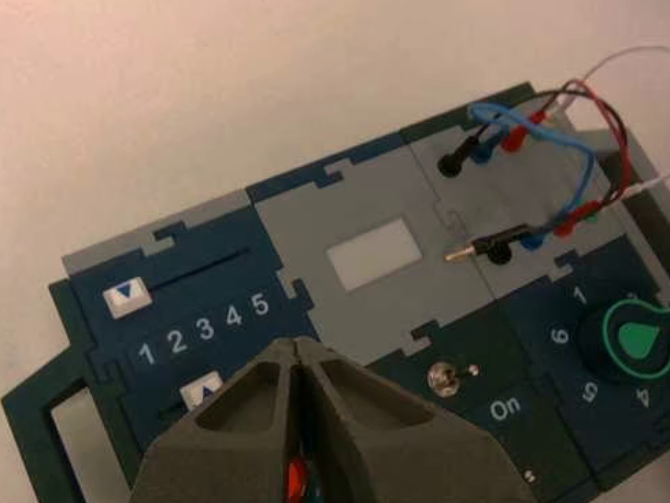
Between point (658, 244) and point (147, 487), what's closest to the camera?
point (147, 487)
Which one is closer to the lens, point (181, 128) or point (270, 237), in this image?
point (270, 237)
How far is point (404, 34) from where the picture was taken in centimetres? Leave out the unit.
48.2
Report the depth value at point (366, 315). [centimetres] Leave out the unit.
31.7
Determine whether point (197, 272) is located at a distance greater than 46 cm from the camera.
No
